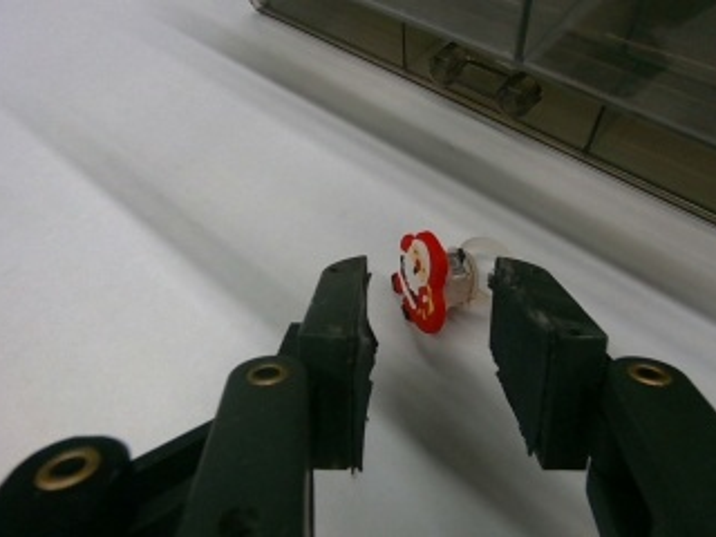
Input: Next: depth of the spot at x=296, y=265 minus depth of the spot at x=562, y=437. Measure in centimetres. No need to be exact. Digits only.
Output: 7
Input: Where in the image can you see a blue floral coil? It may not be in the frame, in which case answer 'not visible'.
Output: not visible
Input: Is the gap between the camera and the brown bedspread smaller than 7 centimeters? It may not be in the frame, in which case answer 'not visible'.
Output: not visible
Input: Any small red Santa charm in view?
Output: Yes
